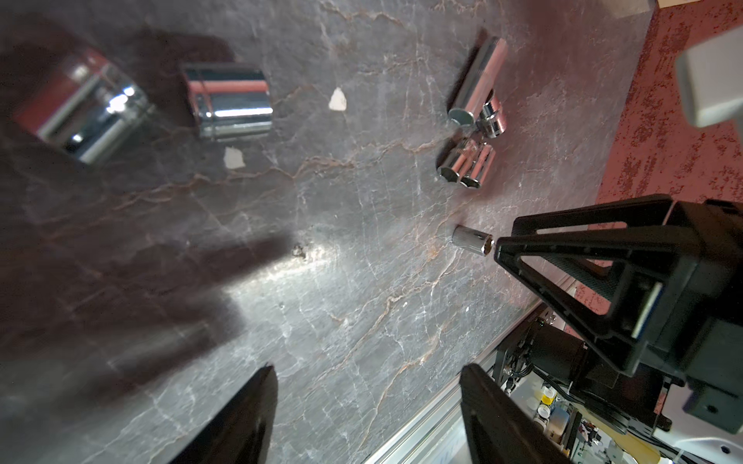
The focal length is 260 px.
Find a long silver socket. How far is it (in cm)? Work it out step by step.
Position in the image: (486, 66)
Edges: (466, 74), (492, 87)
Apparent size = √((492 − 466)² + (87 − 74)²) = 29 px
Physical size ≈ 1.7 cm
Depth = focal length × physical size / apparent size = 260 × 1.7 / 29 = 15.2 cm
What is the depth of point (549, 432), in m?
0.705
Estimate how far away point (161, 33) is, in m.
0.072
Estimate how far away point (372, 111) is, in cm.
12.4
